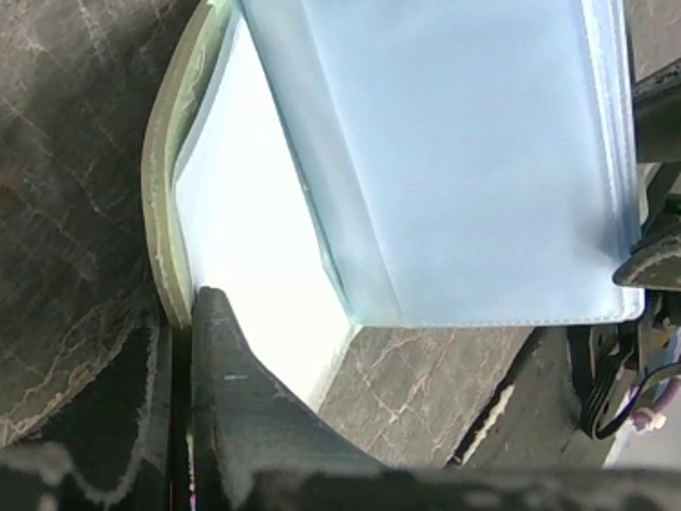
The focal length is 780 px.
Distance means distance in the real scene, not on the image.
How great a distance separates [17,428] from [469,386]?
0.610ft

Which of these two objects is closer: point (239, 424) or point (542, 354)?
point (239, 424)

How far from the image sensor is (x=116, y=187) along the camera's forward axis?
144mm

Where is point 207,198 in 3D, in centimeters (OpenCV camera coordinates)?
(-2.6, -1.1, 14.9)

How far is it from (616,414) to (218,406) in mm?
347

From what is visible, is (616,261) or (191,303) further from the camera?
(616,261)

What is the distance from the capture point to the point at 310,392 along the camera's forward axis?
7.81 inches

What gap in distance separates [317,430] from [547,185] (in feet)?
0.337

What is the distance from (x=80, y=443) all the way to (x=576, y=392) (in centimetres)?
33.1

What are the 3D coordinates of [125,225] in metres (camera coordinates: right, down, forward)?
(-0.042, -0.006, 0.147)

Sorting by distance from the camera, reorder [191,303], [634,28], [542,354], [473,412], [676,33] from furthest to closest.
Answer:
[676,33] > [634,28] > [542,354] > [473,412] > [191,303]

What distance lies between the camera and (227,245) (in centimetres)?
15.7

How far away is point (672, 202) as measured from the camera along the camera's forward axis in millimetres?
419

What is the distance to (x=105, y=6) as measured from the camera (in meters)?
0.135

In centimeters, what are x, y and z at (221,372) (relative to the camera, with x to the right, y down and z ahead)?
(-1.6, 1.5, 10.1)

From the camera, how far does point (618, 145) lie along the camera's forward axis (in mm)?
168

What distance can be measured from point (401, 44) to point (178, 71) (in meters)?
0.045

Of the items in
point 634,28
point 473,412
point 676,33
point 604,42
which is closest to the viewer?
point 604,42

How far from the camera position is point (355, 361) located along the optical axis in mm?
224

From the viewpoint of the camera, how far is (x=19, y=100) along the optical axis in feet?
0.404

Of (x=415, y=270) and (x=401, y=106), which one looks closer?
(x=401, y=106)

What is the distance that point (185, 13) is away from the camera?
15.1 centimetres

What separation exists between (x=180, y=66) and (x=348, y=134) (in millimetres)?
43
